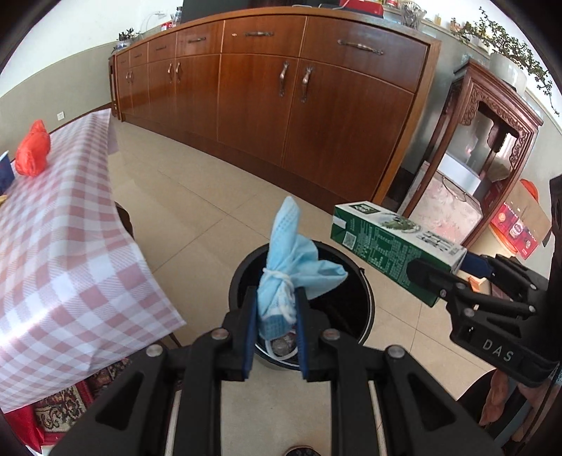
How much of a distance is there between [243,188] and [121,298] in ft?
2.74

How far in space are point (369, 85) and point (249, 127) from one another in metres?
0.52

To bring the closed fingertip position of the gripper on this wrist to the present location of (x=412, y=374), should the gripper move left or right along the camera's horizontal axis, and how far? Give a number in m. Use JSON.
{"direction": "right", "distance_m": 0.046}

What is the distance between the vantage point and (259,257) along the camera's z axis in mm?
374

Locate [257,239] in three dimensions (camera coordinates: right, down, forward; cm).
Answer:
(-5.6, 0.1, 71.9)

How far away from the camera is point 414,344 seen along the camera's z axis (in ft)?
1.68

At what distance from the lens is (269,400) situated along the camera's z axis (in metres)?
0.40

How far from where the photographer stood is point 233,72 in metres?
0.67

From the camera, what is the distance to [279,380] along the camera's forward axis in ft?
1.42

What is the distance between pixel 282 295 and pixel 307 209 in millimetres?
782

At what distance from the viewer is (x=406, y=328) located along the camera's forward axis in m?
0.55

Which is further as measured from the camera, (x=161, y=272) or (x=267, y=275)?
(x=161, y=272)

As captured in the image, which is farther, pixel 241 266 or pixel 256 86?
pixel 256 86

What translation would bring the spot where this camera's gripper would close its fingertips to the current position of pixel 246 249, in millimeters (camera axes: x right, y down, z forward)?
(-89, 0, 554)

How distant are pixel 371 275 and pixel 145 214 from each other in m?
0.87

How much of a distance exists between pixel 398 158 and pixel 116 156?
1491 mm

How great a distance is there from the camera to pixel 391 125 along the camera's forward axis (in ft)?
1.65

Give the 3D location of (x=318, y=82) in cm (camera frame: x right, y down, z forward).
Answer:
(13.9, -50.4, 54.4)

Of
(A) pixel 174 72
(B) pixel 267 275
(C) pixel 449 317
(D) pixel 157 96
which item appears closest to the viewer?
(B) pixel 267 275

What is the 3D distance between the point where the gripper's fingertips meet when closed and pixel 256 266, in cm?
26.1

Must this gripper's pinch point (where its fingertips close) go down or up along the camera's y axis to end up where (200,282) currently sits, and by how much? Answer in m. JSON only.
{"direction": "down", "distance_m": 0.089}

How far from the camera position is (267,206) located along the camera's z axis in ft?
2.76

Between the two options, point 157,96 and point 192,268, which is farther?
point 157,96

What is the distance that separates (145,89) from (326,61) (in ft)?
4.30

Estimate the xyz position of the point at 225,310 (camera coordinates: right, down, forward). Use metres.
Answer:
(-0.131, 0.189, 0.537)

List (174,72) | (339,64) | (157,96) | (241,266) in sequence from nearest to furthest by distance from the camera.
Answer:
1. (241,266)
2. (339,64)
3. (174,72)
4. (157,96)

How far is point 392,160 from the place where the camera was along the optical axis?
1.852 ft
